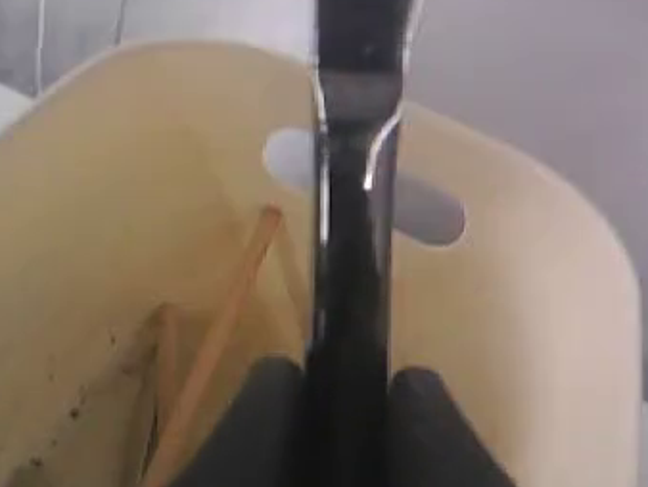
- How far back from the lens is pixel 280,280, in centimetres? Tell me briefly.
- Pixel 280,280 has a depth from the camera of 37.7 centimeters.
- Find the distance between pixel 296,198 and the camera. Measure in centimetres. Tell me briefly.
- The picture puts pixel 296,198 at a depth of 34.7 centimeters.
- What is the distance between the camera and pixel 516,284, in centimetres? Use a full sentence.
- Seen from the camera, pixel 516,284 lies at a depth of 31.7 centimeters.
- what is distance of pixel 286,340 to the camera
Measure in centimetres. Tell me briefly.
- Along the camera's viewing axis, pixel 286,340 is 39.6 centimeters out.
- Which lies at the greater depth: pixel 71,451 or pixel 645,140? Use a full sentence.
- From the camera's viewpoint, the farther of pixel 71,451 and pixel 645,140 is pixel 645,140.
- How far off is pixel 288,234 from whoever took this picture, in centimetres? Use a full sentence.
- The distance from the camera to pixel 288,234 comes out to 36.0 centimeters.
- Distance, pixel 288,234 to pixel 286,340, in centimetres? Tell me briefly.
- The Euclidean distance from pixel 288,234 to pixel 286,340 measures 5.7 centimeters.
